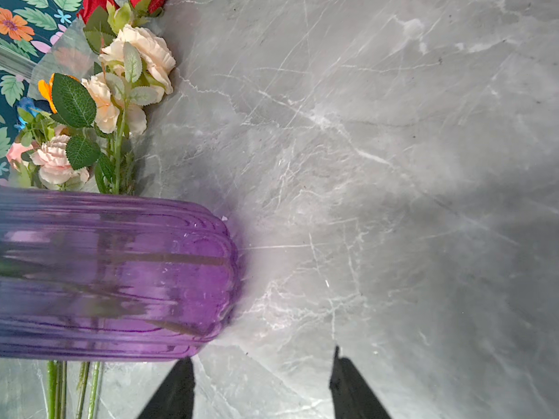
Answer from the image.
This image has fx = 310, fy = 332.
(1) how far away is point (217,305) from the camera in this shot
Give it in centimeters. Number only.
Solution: 19.8
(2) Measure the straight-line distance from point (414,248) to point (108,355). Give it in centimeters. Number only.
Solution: 17.6
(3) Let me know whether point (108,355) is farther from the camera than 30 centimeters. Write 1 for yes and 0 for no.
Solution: 0
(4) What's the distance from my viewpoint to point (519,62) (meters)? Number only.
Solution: 0.156
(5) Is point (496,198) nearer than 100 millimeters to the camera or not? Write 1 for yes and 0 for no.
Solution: 0
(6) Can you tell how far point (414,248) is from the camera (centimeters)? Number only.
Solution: 16.6
